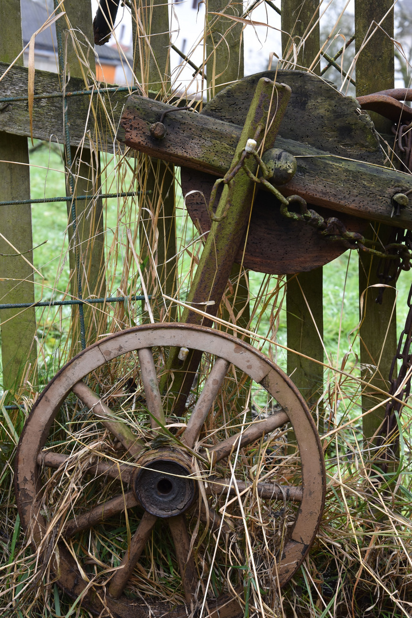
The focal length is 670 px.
Question: Longest side of the wheel spoke at (90, 469) — how long?
Answer: Estimated 0.7ft.

Question: Give me a length estimate for the mossy green wood at (225, 233).
Answer: 2.5ft or so.

Question: Quick check: how far is the mossy green wood at (225, 233) from the curved wooden board at (303, 126)?
Answer: Around 1.0ft.

Question: Along the viewing direction, how far away is the wheel hub?
Answer: It's about 4.7ft away.

Question: Is the mossy green wood at (225, 233)'s width under 0.4ft?
Answer: Yep

Question: Compute the depth of the curved wooden board at (303, 126) in camera coordinates.
Answer: Estimated at 5.0ft.

Question: width of the curved wooden board at (303, 126)?
Answer: Best guess: 1.5ft.

